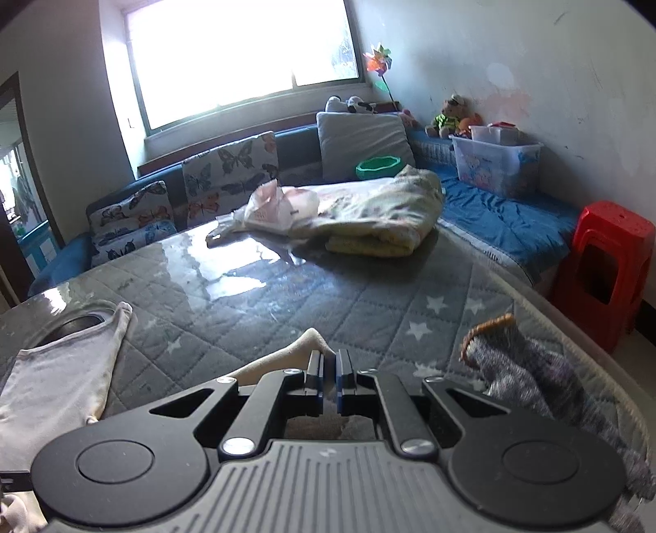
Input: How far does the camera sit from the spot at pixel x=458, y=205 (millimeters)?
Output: Approximately 1192 mm.
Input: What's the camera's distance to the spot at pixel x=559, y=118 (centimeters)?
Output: Roughly 89.8 cm from the viewpoint.
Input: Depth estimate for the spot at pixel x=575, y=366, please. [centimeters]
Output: 17.6 cm, roughly.
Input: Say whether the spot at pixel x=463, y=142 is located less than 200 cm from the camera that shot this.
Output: Yep.
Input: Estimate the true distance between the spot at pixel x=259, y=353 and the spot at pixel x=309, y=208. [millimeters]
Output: I'd say 276 mm.
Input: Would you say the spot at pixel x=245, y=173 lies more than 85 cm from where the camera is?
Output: Yep.
